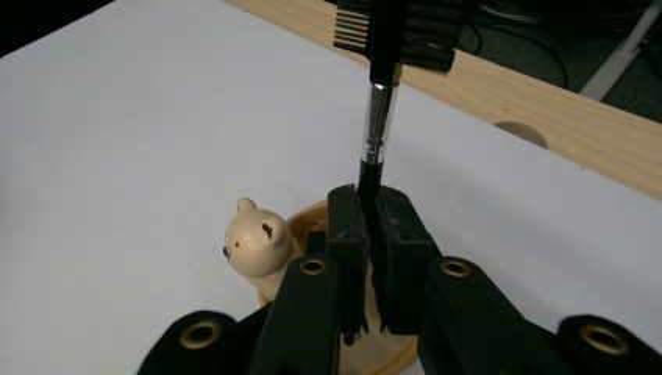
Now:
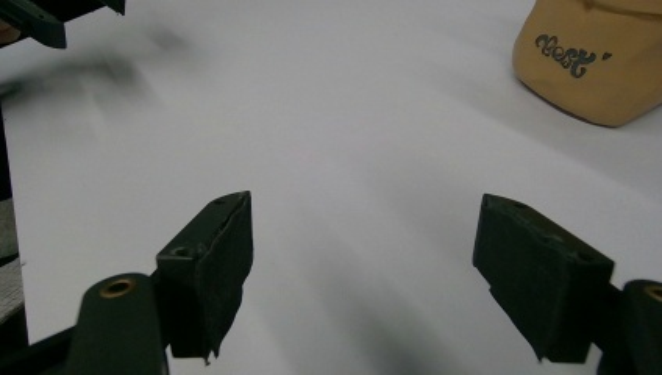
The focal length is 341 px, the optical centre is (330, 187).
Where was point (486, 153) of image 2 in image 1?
out of view
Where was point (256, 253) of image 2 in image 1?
out of view
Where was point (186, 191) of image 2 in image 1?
out of view
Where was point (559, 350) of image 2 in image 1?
on the gripper
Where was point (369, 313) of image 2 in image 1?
out of view
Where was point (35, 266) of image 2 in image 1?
out of view
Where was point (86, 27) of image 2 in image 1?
out of view
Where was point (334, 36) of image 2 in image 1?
[140, 203]
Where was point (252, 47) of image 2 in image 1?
[52, 211]
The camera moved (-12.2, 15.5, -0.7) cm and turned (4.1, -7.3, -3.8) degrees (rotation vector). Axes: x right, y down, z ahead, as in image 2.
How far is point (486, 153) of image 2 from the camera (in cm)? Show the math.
Same point in image 1: out of view, so can't triangulate
Depth ≈ 17.8 cm
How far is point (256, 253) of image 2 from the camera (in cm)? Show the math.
Same point in image 1: out of view, so can't triangulate
Depth ≈ 16.6 cm
